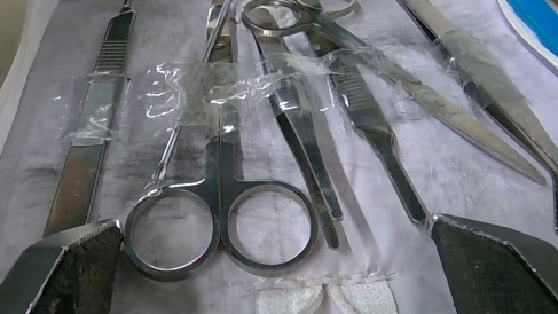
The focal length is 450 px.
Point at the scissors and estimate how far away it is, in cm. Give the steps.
Position in the image: (221, 190)
Opposite edges: (169, 281), (271, 180)
Size in pixels = sqrt((271 - 169)^2 + (281 - 180)^2) = 144 px
True size: about 3.5 cm
Depth = focal length * true size / size in pixels = 450 * 3.5 / 144 = 10.9 cm
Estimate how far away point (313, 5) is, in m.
0.163
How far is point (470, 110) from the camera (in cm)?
12.7
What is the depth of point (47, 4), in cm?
16.3
